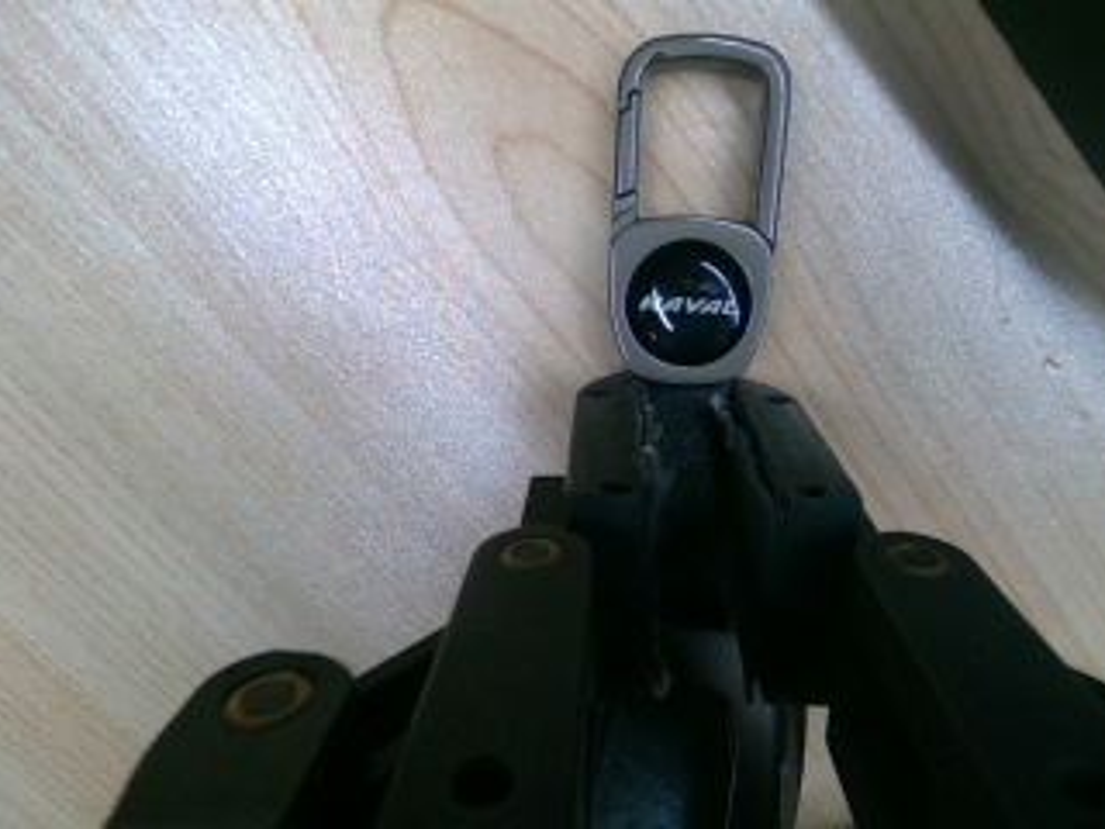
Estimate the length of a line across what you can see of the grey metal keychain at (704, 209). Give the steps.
Actual size ≈ 2.1 cm
Edge pixels: (617, 205), (775, 213)
Size in the image = √((775 − 617)² + (213 − 205)²) = 158 px
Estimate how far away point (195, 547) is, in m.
0.112
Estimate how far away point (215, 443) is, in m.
0.108
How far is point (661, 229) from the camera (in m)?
0.079
